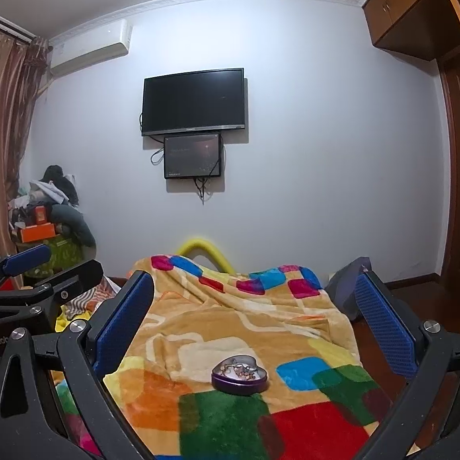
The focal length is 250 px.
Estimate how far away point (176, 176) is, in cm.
158.1
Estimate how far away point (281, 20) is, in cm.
151.4
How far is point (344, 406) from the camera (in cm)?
28.9
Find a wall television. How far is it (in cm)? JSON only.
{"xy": [193, 102], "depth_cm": 152.1}
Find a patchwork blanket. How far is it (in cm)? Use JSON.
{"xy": [228, 325], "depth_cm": 57.5}
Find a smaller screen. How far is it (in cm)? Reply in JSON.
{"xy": [192, 156], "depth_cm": 156.5}
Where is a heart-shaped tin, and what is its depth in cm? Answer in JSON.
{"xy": [240, 373], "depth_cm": 38.8}
